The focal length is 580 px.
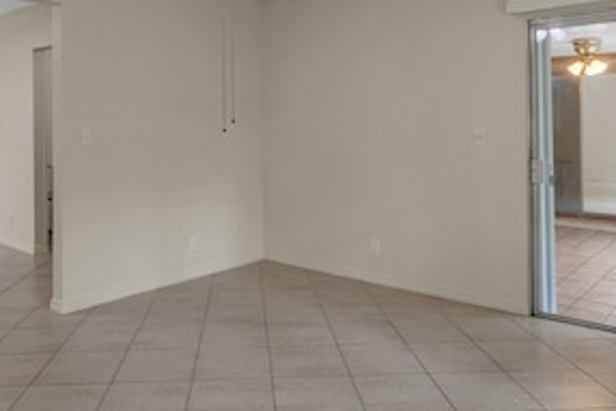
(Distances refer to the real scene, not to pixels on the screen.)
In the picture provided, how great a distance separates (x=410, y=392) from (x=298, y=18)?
338 cm

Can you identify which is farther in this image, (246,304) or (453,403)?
(246,304)

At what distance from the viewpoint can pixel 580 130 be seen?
4523mm

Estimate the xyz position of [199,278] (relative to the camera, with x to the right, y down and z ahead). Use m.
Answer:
(-0.94, 0.59, 5.00)

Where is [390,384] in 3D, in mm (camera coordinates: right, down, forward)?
(404, 871, 3096)

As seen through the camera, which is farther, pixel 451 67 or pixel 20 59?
pixel 20 59

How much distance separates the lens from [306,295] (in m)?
4.56

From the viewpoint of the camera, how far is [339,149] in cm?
501

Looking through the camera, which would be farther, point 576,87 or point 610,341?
point 576,87

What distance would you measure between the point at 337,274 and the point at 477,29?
2.35 m

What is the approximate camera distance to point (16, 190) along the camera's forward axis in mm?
6056

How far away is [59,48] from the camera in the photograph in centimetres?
385

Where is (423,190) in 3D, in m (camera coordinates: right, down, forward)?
(0.88, -0.15, 4.58)

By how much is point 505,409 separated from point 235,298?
219cm

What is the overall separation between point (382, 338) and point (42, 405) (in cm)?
194

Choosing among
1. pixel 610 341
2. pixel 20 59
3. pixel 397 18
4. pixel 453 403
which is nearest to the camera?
pixel 453 403

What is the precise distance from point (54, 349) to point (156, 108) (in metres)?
1.97

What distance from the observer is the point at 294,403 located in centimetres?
287

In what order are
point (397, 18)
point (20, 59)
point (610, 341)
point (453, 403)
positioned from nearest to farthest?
point (453, 403)
point (610, 341)
point (397, 18)
point (20, 59)

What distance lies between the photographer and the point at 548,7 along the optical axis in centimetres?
367

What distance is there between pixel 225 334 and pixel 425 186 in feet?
6.26

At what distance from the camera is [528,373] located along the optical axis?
3256 mm

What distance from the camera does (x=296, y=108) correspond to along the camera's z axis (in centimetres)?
523
